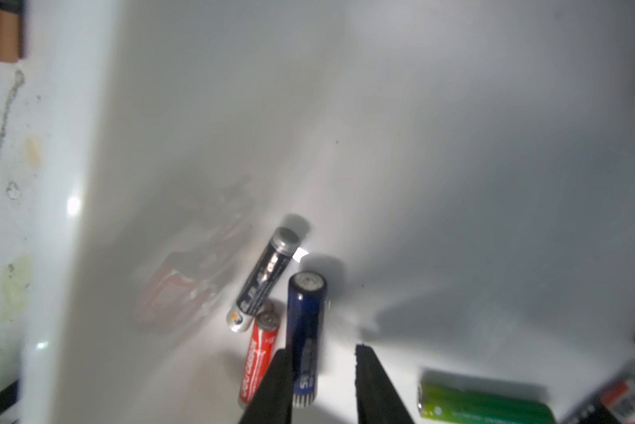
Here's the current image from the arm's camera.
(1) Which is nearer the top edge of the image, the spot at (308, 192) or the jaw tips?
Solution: The spot at (308, 192).
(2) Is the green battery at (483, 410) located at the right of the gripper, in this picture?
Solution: Yes.
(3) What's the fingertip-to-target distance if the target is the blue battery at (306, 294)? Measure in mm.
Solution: Approx. 22 millimetres.
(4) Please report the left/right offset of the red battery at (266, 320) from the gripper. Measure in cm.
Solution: Left by 1.9 centimetres.
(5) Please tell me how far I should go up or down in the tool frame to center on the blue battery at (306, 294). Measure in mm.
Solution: Up by 20 millimetres.
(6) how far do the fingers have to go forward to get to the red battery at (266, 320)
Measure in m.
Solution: Approx. 0.011 metres.
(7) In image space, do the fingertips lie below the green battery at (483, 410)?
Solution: No.
